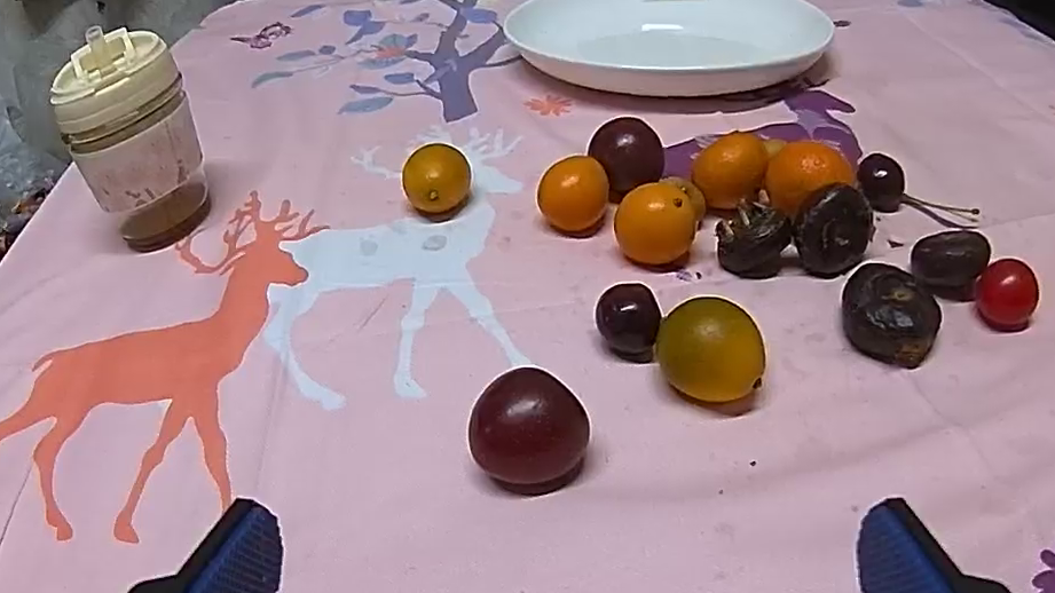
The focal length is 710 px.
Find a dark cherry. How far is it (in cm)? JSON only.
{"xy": [623, 309], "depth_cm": 26.9}
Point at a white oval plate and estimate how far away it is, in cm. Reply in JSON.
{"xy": [630, 36], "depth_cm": 55.7}
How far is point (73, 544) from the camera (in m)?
0.214
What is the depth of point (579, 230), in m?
0.345
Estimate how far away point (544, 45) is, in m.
0.538
